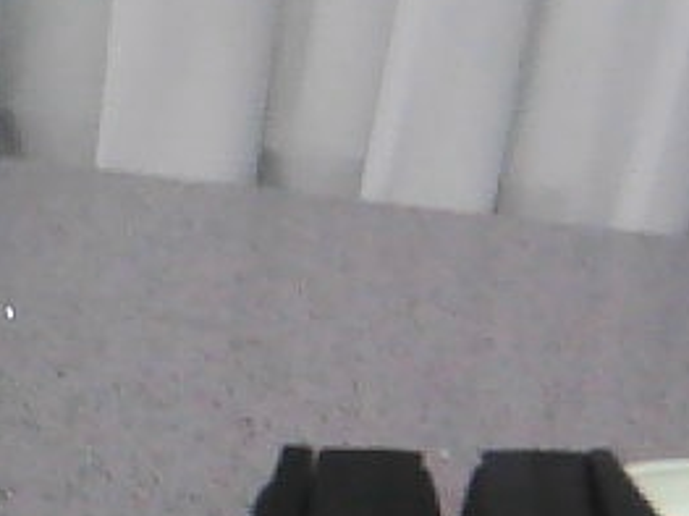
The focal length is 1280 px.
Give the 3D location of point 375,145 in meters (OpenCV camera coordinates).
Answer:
(0.018, -0.063, 0.715)

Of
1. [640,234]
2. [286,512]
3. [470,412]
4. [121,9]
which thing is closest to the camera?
[286,512]

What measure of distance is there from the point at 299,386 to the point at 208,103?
22.6 centimetres

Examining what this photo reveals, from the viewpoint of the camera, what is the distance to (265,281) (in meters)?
0.63

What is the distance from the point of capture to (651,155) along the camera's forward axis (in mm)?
718

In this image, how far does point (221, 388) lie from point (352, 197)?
232mm

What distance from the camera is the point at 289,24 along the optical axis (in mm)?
705

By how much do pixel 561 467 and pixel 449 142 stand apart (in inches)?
24.13

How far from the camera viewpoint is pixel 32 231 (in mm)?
647

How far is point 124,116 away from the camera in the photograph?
27.83 inches

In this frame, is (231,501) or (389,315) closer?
(231,501)

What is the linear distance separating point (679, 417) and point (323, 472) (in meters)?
0.46

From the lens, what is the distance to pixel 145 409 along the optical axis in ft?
1.67

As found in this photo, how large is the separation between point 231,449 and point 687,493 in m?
0.17

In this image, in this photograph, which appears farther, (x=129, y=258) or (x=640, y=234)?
(x=640, y=234)

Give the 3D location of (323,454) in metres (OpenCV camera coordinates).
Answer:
(-0.002, 0.017, 0.112)

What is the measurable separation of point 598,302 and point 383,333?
12.5 cm

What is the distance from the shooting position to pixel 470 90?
705 mm

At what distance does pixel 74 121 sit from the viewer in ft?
2.40

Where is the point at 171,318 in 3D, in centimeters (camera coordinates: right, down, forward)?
(-7.6, 2.7, 57.9)

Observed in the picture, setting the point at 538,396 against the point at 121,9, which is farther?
the point at 121,9

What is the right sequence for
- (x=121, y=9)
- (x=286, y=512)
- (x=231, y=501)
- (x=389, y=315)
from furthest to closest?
(x=121, y=9), (x=389, y=315), (x=231, y=501), (x=286, y=512)

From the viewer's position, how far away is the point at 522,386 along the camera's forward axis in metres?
0.56
